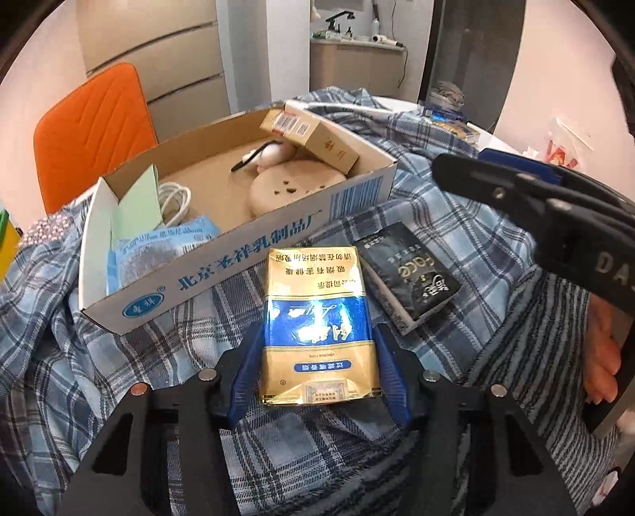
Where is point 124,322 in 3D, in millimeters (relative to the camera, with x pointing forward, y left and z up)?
(115, 121, -36)

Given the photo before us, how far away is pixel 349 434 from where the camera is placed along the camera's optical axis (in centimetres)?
10.4

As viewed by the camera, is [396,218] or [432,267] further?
[396,218]

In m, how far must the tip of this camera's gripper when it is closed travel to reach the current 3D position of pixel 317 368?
0.031

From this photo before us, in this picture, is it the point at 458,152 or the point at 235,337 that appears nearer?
the point at 235,337

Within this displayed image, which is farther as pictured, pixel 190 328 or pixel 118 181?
pixel 118 181

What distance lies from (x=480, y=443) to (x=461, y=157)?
111mm

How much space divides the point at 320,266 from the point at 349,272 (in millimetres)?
16

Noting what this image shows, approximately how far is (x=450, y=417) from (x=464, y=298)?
0.115 m

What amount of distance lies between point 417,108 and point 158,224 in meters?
0.499

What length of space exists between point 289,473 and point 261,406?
0.041 meters

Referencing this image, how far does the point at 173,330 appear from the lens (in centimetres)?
13.4

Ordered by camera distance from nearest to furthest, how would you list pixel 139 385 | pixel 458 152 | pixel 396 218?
pixel 139 385 → pixel 396 218 → pixel 458 152

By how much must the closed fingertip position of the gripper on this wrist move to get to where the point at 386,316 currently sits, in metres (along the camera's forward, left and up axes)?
(0.013, -0.043, 0.003)

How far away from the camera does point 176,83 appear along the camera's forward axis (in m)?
0.609

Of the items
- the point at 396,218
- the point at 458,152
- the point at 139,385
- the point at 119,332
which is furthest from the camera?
the point at 458,152

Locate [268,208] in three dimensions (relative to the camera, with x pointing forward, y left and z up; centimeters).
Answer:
(16.9, 3.4, 4.0)

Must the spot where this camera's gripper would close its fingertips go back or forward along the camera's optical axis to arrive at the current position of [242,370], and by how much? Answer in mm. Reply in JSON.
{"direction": "back", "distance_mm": 49}

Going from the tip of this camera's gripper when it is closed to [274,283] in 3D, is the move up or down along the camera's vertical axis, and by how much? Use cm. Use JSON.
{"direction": "up", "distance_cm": 2.5}

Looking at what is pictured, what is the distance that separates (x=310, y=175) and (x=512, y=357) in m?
0.200

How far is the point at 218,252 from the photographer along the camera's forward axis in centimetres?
12.9

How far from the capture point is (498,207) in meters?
0.076

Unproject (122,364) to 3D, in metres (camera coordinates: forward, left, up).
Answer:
(0.116, 0.132, -0.067)

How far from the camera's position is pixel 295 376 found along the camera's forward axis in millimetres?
100

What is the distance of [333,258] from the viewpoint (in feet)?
0.447

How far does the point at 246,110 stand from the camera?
1254mm

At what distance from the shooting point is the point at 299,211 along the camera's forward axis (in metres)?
0.146
